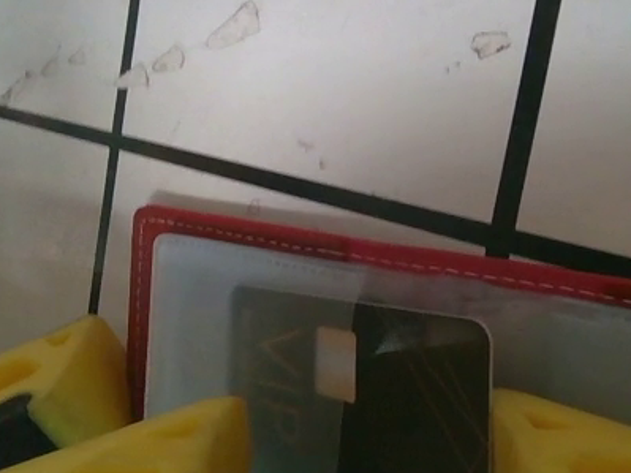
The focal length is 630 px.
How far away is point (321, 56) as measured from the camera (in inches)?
4.60

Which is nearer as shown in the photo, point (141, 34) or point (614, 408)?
point (614, 408)

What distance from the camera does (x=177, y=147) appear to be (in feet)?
0.464

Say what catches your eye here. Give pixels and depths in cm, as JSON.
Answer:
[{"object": "red wallet", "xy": [317, 234], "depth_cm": 11.6}]

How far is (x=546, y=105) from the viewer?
9.2 centimetres

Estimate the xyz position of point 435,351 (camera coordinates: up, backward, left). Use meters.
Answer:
(-0.018, -0.097, -0.019)

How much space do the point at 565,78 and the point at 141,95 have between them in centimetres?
9.8

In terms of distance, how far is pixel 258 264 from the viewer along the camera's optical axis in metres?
0.118

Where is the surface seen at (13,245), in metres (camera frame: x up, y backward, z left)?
(-0.003, -0.185, 0.087)

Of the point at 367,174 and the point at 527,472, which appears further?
the point at 367,174

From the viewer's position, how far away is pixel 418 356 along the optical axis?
9.9cm

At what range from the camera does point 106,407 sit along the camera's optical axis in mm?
131

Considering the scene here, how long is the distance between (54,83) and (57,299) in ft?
0.192

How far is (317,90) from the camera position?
11.8 cm

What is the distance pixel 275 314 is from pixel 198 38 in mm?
64

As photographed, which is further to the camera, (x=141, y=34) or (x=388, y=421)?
(x=141, y=34)

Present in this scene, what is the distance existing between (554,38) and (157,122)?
9.1cm

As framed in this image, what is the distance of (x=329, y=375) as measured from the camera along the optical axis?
0.108m
